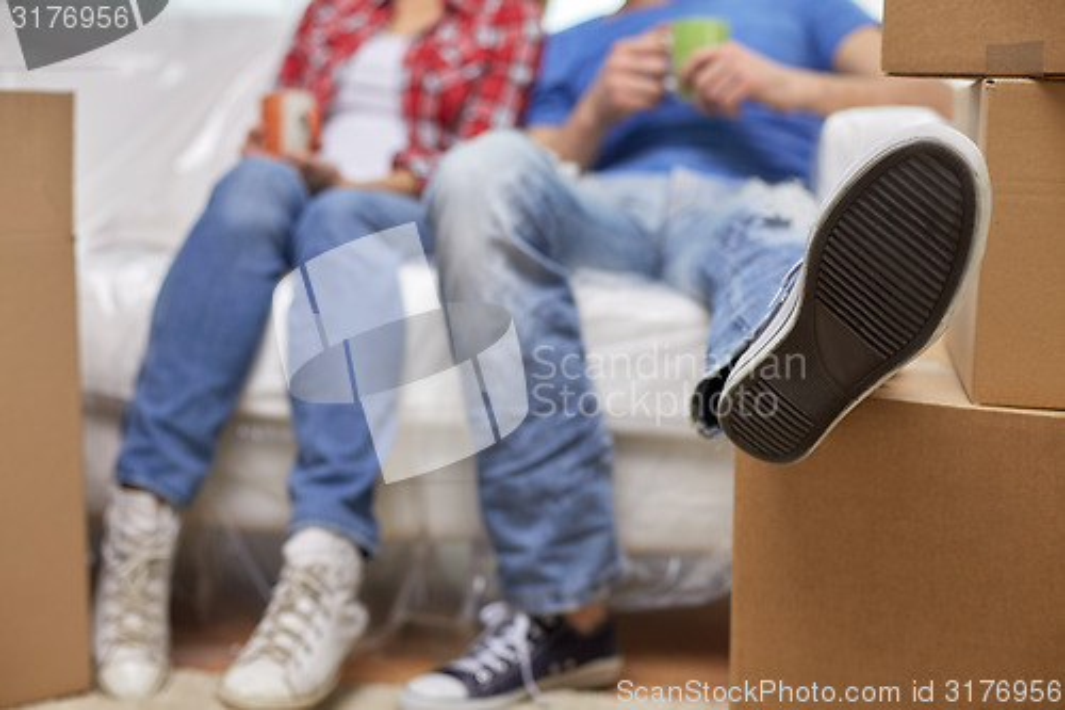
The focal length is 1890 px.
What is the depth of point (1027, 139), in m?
1.541
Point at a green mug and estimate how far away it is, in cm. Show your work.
Position in the image: (693, 41)
Endpoints: (678, 94), (708, 18)
Apparent size = sqrt((708 - 678)^2 + (94 - 18)^2) = 82 px
Real size: about 8.8 cm
Depth = focal length * real size / apparent size = 1890 * 8.8 / 82 = 202.8 cm
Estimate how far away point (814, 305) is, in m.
1.497
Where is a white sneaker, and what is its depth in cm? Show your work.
Position in the image: (863, 293)
Endpoints: (748, 450), (970, 143)
Apparent size = sqrt((970 - 748)^2 + (450 - 143)^2) = 379 px
Real size: about 29.5 cm
Depth = focal length * real size / apparent size = 1890 * 29.5 / 379 = 147.1 cm
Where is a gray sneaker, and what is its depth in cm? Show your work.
Position in the image: (135, 595)
Endpoints: (128, 698), (141, 491)
Apparent size = sqrt((141 - 128)^2 + (698 - 491)^2) = 207 px
Real size: about 21.5 cm
Depth = focal length * real size / apparent size = 1890 * 21.5 / 207 = 196.3 cm
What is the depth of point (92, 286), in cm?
208.4
